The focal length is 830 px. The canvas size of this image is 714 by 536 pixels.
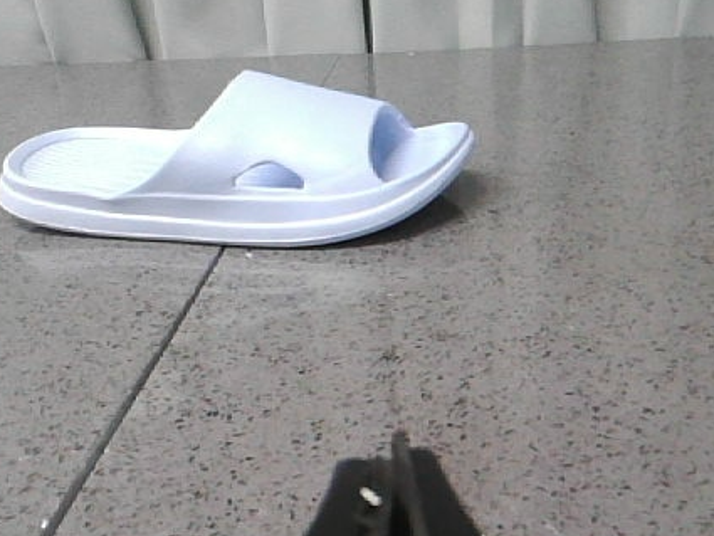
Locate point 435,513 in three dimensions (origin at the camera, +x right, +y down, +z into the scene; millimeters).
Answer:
(9, 28, 93)

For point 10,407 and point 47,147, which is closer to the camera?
point 10,407

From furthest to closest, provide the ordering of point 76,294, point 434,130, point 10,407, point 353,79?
point 353,79
point 434,130
point 76,294
point 10,407

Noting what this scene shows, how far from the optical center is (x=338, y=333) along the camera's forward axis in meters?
0.30

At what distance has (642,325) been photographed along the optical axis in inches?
11.57

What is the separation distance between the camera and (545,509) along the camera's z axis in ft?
0.71

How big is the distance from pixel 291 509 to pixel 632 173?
280 millimetres

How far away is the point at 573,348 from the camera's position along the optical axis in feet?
0.93

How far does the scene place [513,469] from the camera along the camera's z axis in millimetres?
232

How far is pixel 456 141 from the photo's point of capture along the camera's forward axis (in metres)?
0.39

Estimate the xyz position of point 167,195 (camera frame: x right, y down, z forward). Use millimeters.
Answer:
(-86, -33, 380)

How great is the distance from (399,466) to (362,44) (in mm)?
665

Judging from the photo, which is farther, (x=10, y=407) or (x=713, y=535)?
(x=10, y=407)

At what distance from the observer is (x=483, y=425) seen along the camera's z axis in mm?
250

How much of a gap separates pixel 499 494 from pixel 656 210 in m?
0.21

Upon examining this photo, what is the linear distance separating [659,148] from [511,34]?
0.30m

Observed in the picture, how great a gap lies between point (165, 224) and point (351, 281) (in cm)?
10.0

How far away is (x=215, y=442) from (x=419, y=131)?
23.2cm

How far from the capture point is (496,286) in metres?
0.33

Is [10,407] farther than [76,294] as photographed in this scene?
No

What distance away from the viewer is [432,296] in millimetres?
326

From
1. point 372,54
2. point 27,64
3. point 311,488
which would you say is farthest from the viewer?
point 27,64

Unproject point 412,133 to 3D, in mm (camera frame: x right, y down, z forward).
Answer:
(29, -70, 434)
